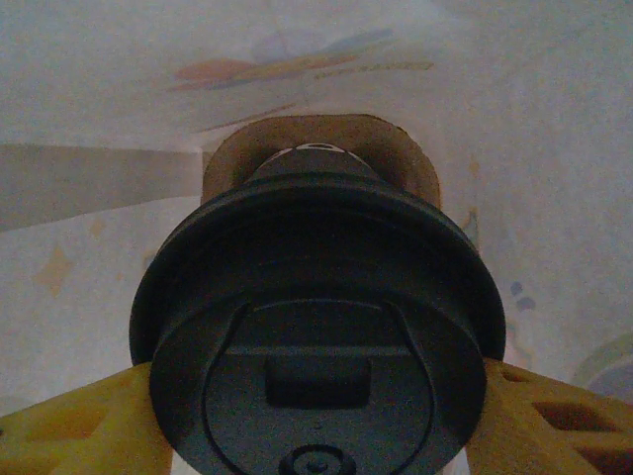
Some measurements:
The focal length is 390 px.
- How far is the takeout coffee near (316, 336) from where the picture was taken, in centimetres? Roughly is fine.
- 7 cm
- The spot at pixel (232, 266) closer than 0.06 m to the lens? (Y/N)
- N
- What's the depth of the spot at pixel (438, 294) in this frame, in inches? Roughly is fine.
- 3 in
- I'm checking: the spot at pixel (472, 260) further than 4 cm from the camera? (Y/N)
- Y
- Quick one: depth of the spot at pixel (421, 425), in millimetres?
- 79 mm
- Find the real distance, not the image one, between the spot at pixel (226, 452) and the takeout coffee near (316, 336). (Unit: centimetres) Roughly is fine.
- 3 cm
